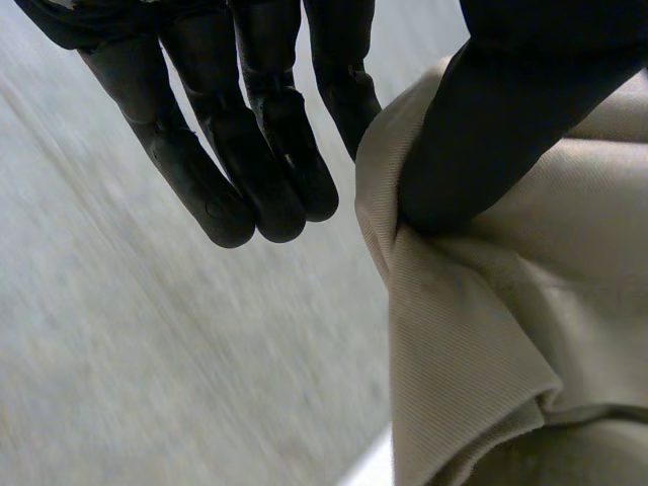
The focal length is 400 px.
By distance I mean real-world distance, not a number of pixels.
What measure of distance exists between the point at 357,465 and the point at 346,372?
0.16m

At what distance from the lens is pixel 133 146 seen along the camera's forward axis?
660 mm

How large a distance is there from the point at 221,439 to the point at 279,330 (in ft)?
0.63

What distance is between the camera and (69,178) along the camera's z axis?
60.8 cm

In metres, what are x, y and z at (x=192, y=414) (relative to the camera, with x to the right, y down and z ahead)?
(-0.203, 0.258, 0.606)

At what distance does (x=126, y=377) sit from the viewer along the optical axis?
58.2 centimetres

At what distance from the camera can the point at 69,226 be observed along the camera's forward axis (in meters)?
0.59

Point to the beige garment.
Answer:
(506, 335)

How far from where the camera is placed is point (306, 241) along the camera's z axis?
0.76 m

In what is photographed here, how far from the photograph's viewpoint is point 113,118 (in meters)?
0.65

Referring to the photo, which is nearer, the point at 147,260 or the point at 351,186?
the point at 147,260

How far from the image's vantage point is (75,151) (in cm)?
61.9

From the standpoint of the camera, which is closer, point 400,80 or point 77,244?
point 77,244

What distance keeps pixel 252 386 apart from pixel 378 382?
239 millimetres

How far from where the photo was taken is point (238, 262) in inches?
27.32

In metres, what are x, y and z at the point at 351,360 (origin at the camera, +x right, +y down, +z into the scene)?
(0.050, 0.212, 0.734)

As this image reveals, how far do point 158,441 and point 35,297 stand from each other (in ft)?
0.89
